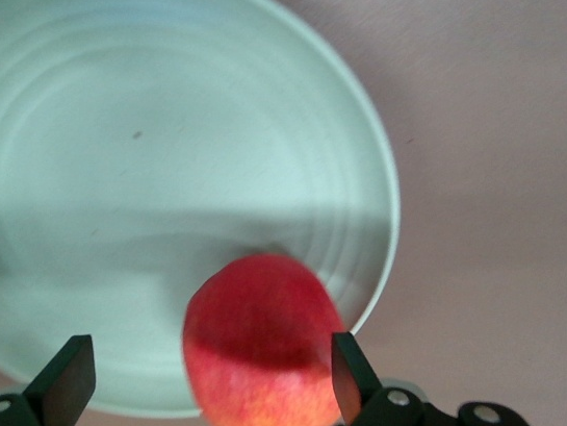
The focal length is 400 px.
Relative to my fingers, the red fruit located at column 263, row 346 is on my right.
